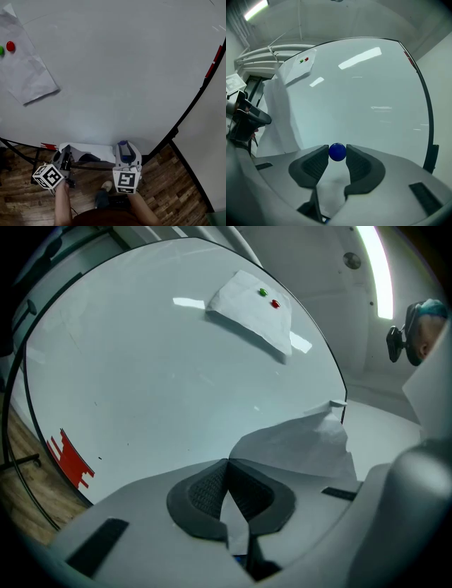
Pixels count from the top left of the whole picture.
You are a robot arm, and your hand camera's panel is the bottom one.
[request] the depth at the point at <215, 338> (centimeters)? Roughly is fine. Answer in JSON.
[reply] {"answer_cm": 16}
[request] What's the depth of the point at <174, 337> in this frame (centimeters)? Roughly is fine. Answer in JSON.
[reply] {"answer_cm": 14}
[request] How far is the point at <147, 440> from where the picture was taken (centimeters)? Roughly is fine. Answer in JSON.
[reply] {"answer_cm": 12}
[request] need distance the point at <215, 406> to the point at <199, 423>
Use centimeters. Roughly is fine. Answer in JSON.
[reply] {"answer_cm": 3}
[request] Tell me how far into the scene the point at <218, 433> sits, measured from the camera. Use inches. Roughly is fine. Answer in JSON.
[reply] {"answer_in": 6}
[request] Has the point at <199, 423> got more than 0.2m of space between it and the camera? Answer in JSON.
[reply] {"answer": false}
